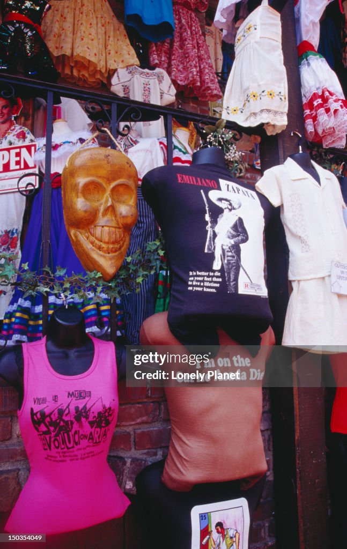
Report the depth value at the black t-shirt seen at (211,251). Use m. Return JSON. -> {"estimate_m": 1.56}
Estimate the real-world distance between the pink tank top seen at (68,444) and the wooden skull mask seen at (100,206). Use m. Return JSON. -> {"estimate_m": 0.66}
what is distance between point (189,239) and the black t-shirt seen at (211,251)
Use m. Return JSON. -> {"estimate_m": 0.07}
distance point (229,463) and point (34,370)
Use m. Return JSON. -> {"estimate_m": 0.59}
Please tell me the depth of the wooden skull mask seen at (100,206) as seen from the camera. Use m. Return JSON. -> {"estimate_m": 1.60}
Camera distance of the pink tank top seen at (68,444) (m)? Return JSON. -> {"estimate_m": 1.46}
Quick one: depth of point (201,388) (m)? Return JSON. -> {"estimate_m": 1.56}
